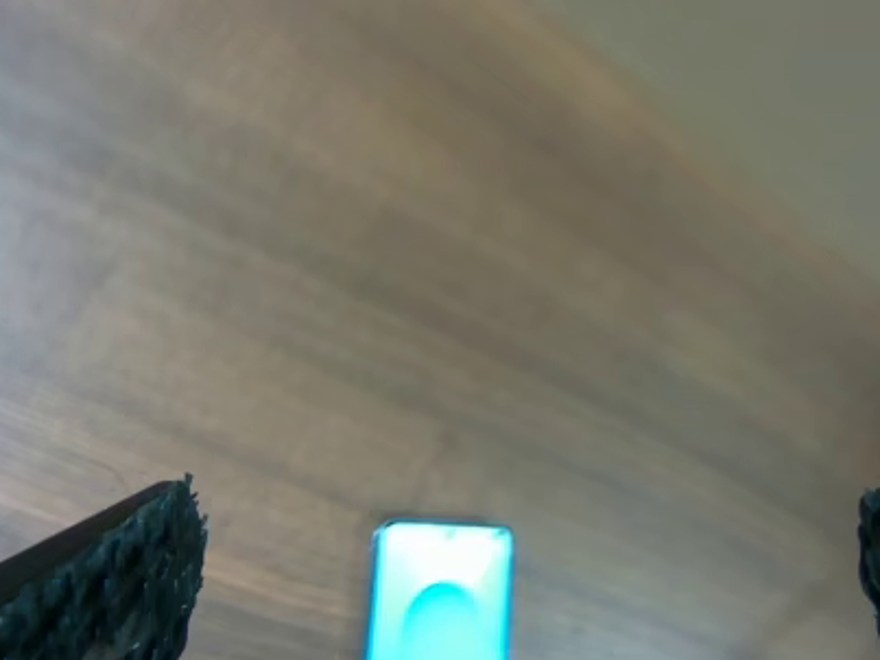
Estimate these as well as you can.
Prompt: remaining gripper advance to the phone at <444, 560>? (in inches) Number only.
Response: 6.4

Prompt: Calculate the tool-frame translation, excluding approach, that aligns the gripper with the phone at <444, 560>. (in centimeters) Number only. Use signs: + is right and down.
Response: -4.6, 18.7

